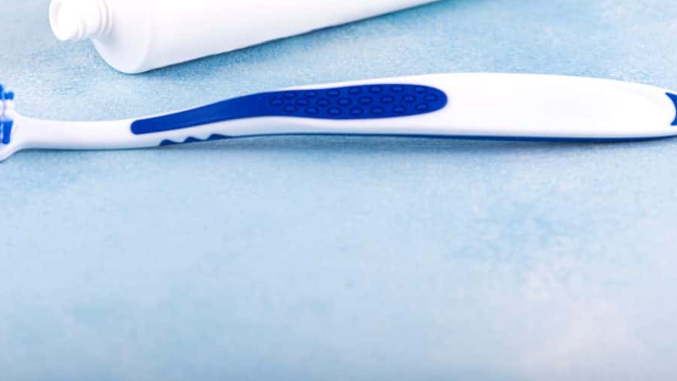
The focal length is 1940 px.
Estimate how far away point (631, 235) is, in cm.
47.6
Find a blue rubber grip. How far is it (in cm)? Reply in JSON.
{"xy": [307, 106], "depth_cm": 51.0}
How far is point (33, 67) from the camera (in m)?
0.558
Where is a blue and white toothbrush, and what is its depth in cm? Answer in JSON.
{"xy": [325, 113], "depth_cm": 50.8}
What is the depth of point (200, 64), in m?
0.557
